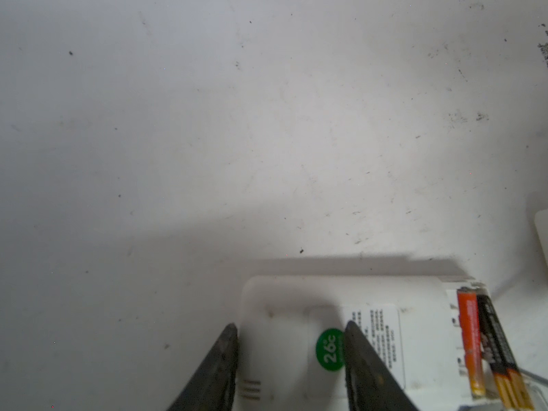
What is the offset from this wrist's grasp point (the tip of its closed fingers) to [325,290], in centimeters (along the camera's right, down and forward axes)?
(1.7, -1.4, 0.6)

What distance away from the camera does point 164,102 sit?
126 millimetres

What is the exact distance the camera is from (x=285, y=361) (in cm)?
9.2

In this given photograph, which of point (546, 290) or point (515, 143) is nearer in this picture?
point (546, 290)

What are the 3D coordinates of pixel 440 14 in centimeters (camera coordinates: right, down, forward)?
(13.0, -14.0, 16.9)

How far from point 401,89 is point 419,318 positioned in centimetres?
12.9

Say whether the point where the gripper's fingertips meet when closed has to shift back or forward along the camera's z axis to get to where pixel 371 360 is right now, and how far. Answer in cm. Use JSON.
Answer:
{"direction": "back", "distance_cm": 2.4}

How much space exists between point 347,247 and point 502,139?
0.139m

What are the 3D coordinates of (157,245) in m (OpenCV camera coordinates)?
(-0.053, 0.017, 0.111)

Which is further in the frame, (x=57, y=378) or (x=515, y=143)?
(x=515, y=143)

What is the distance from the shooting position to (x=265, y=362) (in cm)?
9.2

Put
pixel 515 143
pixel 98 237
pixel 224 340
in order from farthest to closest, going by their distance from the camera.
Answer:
pixel 515 143
pixel 98 237
pixel 224 340

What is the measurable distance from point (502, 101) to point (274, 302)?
20.9 centimetres

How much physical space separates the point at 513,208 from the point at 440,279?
0.078 metres

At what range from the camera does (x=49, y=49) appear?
0.412 feet

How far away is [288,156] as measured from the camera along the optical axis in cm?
12.6

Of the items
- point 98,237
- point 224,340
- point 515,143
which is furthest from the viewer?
point 515,143

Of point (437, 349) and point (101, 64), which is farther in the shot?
point (101, 64)

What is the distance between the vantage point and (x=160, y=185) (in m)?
0.117

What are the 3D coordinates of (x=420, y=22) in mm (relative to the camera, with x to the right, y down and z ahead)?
(110, -129, 164)

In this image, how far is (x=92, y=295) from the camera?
4.11 inches

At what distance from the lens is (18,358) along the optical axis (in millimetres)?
98

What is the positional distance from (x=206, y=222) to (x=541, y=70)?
0.280m

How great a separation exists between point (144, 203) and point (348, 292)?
0.103 metres

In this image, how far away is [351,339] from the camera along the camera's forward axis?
0.083 m

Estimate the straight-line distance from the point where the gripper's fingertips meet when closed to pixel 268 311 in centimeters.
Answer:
1.1

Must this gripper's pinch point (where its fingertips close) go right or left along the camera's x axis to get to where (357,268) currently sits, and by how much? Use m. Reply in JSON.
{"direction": "right", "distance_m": 0.038}
